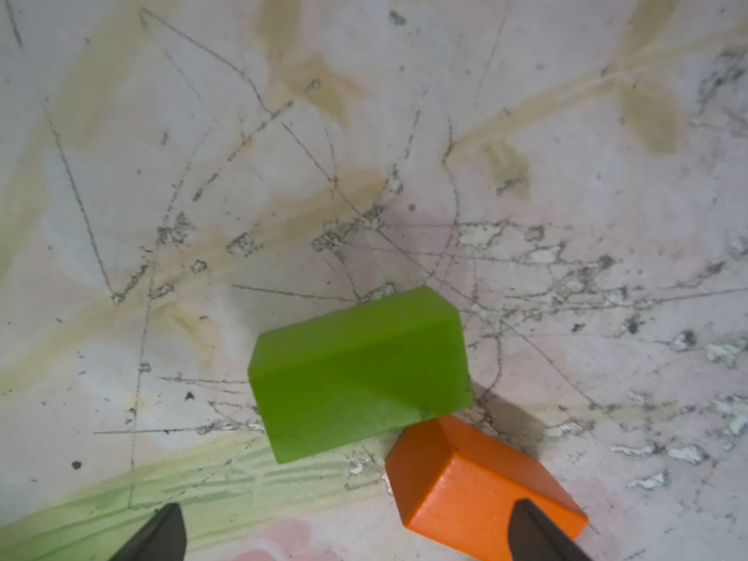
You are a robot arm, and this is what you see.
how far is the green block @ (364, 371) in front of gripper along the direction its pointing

2.7 cm

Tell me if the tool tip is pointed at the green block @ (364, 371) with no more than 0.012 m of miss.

no

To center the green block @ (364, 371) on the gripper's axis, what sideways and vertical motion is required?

right: 0.4 cm, then up: 2.4 cm

